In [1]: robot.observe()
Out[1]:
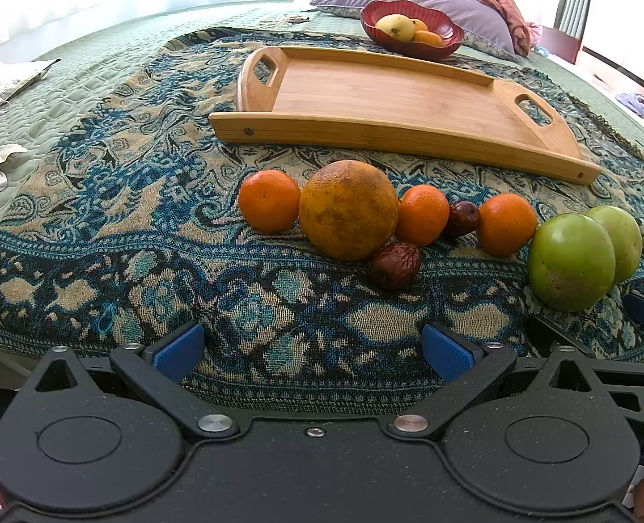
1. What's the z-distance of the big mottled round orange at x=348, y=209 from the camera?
5.9 inches
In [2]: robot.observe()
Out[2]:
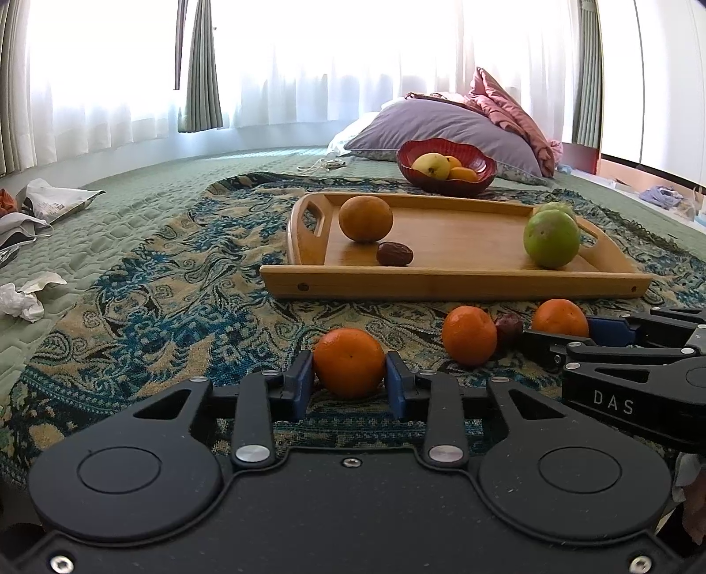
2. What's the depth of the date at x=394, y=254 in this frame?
10.6 inches
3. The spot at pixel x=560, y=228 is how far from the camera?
10.1 inches
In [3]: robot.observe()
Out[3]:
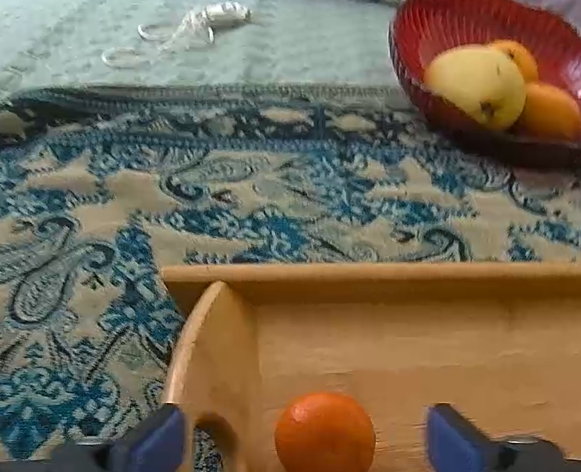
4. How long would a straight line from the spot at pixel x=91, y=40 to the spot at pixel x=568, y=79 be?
20.8 inches
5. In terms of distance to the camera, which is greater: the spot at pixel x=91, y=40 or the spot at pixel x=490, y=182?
the spot at pixel x=91, y=40
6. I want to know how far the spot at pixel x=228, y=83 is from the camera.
18.6 inches
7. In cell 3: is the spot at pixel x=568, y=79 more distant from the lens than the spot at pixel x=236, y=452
yes
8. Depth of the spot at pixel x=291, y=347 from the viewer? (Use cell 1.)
5.6 inches
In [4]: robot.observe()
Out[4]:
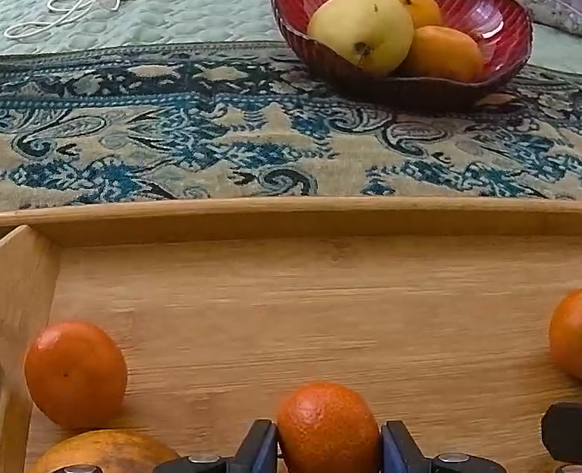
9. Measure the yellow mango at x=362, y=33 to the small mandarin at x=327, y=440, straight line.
12.4 inches
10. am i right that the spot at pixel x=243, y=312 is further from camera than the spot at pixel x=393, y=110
no
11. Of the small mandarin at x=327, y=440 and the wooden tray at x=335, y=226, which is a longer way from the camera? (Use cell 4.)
the wooden tray
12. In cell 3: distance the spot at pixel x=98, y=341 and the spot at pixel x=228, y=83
11.7 inches
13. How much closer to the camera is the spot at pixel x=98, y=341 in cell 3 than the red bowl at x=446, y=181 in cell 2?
13.6 inches
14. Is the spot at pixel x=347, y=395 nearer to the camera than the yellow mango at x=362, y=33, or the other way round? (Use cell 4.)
the spot at pixel x=347, y=395
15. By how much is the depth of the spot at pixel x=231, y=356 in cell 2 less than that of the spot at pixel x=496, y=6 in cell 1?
22.1 inches
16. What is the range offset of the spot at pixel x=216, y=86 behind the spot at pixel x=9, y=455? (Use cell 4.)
9.2 inches
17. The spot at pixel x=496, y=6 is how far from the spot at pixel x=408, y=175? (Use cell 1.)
41.3 inches
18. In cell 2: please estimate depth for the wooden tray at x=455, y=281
9.1 inches
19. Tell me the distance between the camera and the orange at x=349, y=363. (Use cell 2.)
5.4 inches
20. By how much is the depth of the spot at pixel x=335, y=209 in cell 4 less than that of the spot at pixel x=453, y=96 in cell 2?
37.2 inches
